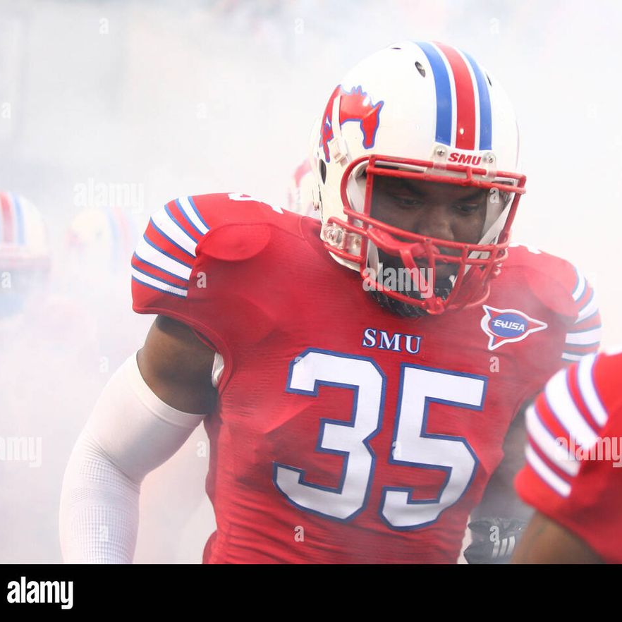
The straight-line distance between the white arm sleeve located at (117, 467) and the white football helmet located at (424, 145) is 0.57 metres.
The spot at pixel (285, 453) has a depth from the camera of 1.71 metres.
The red jersey sleeve located at (601, 449) and the white football helmet located at (424, 145) differ in depth, and the closer of them is the red jersey sleeve.
The estimated distance from the spot at pixel (285, 453) to the red jersey sleeve located at (601, 449) is 0.48 metres.
The actual distance between the spot at pixel (149, 430) and the spot at pixel (354, 408) is close to 0.28 metres.
